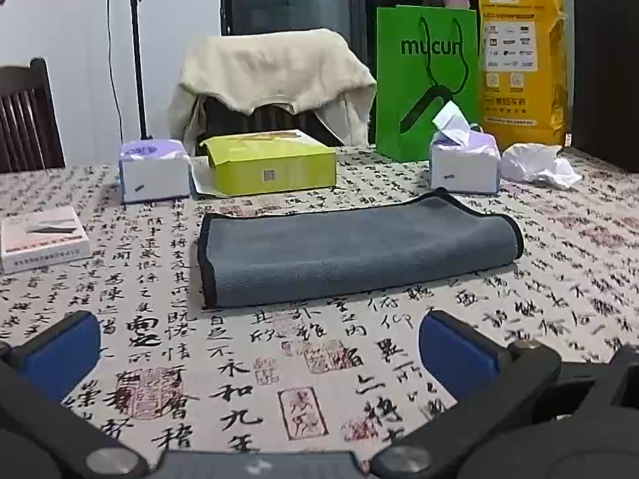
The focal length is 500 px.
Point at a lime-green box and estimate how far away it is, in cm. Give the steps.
Location: (280, 161)
Edge pixels: (212, 167), (336, 156)
Size in the image = sqrt((336 - 212)**2 + (167 - 156)**2) = 124 px
Real size ~ 17.7 cm
Depth = focal length * real size / size in the image = 500 * 17.7 / 124 = 71.4 cm
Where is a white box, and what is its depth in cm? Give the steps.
Location: (153, 167)
Edge pixels: (119, 173), (189, 166)
Size in the image = sqrt((189 - 119)**2 + (173 - 166)**2) = 70 px
Real size ~ 9.8 cm
Depth = focal length * real size / size in the image = 500 * 9.8 / 70 = 70.0 cm
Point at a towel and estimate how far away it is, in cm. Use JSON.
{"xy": [310, 70], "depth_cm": 165.9}
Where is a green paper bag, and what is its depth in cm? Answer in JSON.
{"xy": [425, 46], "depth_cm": 81.1}
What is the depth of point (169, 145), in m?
0.739
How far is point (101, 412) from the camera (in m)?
0.278
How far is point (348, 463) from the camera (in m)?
0.058
